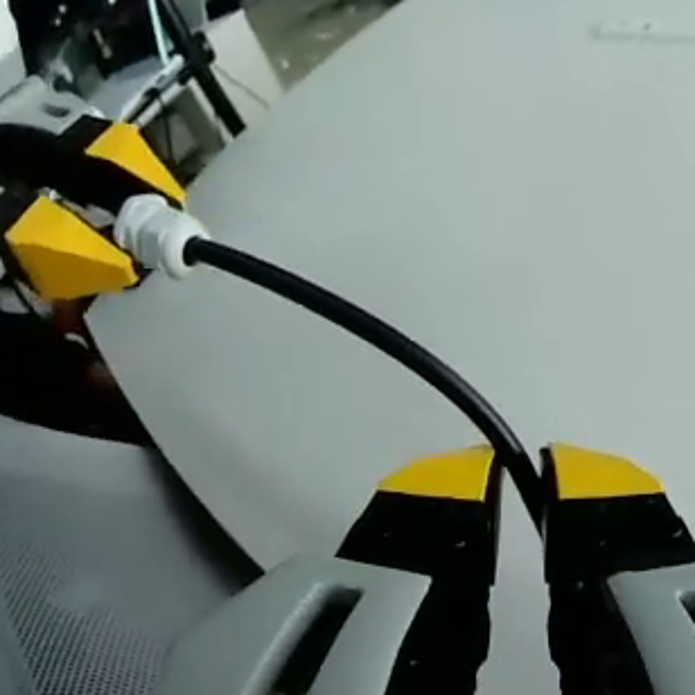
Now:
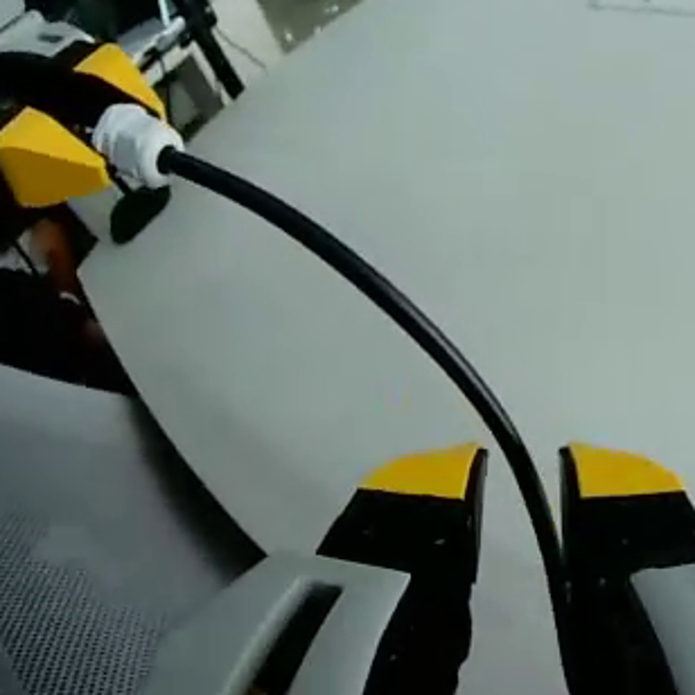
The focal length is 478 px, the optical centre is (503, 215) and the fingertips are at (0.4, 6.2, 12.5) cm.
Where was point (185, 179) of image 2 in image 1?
[209, 265]
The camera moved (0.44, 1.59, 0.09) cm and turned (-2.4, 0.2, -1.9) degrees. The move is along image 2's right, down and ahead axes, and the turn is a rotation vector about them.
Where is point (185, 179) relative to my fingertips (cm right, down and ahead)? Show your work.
Same point in image 1: (209, 265)
Lens distortion: too large to triangulate
Depth ≈ 10.3 cm
Right of the camera ≈ -8.2 cm
Down from the camera ≈ -0.9 cm
From the fingertips = (right, down, depth) - fingertips = (-8.2, -0.9, 10.3) - (0.4, 6.2, 12.5) = (-8.6, -7.1, -2.2) cm
Between the fingers? no
